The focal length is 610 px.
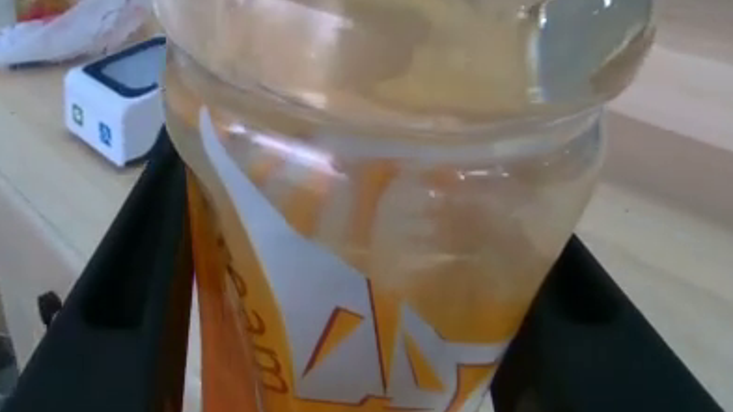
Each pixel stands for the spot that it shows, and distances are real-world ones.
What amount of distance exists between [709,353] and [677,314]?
30 millimetres

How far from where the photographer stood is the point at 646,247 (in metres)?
0.443

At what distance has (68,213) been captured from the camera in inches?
16.03

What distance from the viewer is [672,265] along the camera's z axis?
16.87 inches

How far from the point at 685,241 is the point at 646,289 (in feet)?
0.232

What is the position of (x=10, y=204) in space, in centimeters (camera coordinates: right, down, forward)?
(-25.6, -0.1, 41.9)

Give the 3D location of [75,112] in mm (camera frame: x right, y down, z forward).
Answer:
(-238, -77, 481)

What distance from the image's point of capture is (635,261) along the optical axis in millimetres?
431

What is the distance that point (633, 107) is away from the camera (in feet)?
1.901

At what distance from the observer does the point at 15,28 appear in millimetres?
582

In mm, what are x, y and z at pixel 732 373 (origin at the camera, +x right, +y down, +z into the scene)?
(187, 86, 354)

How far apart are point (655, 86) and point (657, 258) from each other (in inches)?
7.63

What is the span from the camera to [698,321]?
385mm

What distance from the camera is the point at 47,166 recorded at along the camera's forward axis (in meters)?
0.452

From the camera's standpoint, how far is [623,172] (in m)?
0.535
